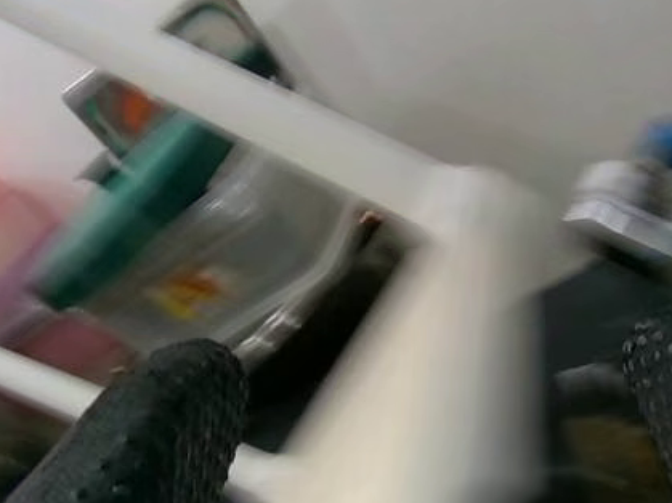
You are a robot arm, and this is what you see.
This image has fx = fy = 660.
**Looking at this photo, is the surface at (238, 418) or the surface at (151, 474) farther from where the picture was taken?
A) the surface at (151, 474)
B) the surface at (238, 418)**
B

**Q: distance between the surface at (141, 428) and the surface at (238, 418)?
A) 2.6 centimetres
B) 1.2 centimetres**
A

**Determine whether the surface at (141, 428) is located at a distance greater than 10 centimetres from the camera.
A) No
B) Yes**
A

**Find the distance between the surface at (204, 486) and the camera.
A) 8.0 centimetres
B) 37.3 centimetres
C) 17.2 centimetres**
A

**Determine whether the surface at (209, 481) is positioned at a distance of less than 3.5 centimetres from the camera.
A) No
B) Yes**
A

**Does the gap between the lens and the surface at (204, 402) exceed 17 centimetres?
A) Yes
B) No**
B

**What's the distance to the surface at (157, 367) from the camera position?
A) 8.2 centimetres
B) 4.8 centimetres**
A

